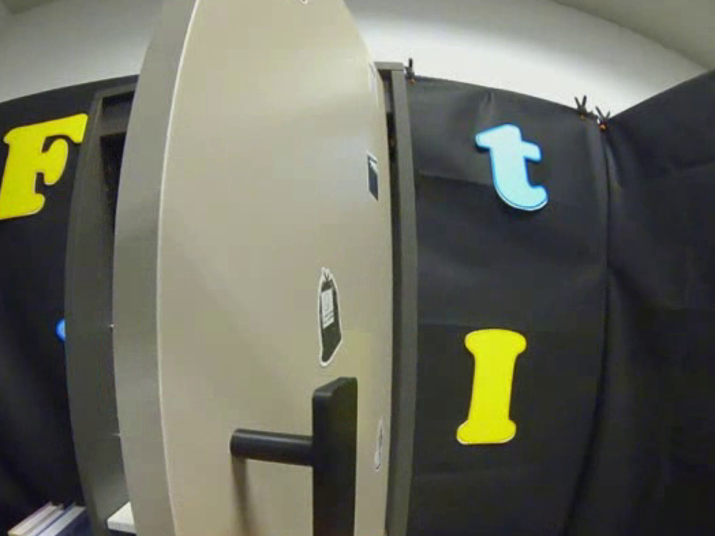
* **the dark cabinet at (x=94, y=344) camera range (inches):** 18.4
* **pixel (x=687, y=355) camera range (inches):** 30.1
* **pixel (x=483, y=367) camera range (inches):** 35.4
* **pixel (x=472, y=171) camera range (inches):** 38.3
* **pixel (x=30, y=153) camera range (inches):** 33.9
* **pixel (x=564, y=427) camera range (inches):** 35.6
